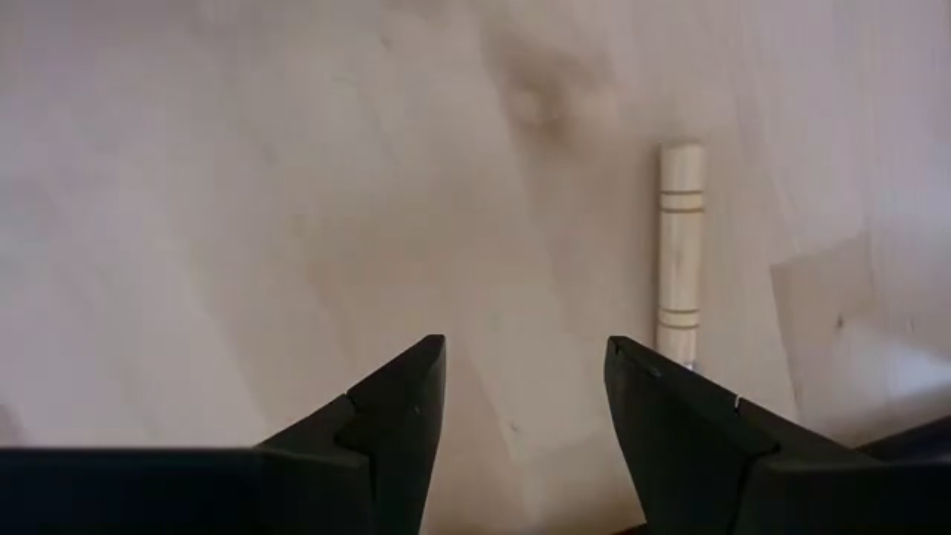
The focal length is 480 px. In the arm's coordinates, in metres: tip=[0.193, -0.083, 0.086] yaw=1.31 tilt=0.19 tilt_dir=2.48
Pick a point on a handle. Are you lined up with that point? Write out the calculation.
Handle: pixel (681, 244)
Going straight down, the gripper lands at: (486, 275)
Error right in the image ≈ 0.083 m
Error up in the image ≈ 0.014 m
Image right, in the arm's axes = (cos(yaw), sin(yaw)) = (cos(1.31), sin(1.31)) = (0.258, 0.966)
Image up, in the arm's axes = (-sin(yaw), cos(yaw)) = (-0.966, 0.258)
Move = error right * image right + error up * image up = 0.083 * (0.258, 0.966) + 0.014 * (-0.966, 0.258) = (0.008, 0.084) m
New position = tip + move = (0.193, -0.083) + (0.008, 0.084) = (0.201, 0.001) m
Length of the move = sqrt(0.008^2 + 0.084^2) = 0.084 m
Lined up (within 0.02 m)? 0.084 >= 0.02, so no
